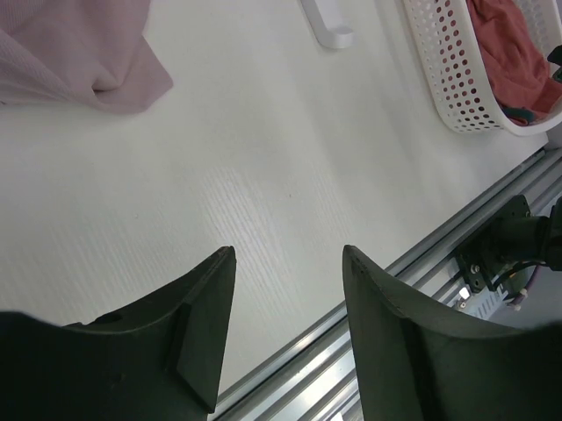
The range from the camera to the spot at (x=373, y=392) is 9.3 cm.
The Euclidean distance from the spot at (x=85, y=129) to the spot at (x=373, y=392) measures 26.8 cm.
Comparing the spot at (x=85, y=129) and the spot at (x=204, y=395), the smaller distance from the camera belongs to the spot at (x=204, y=395).
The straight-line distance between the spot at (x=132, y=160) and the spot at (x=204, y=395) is 22.3 cm.
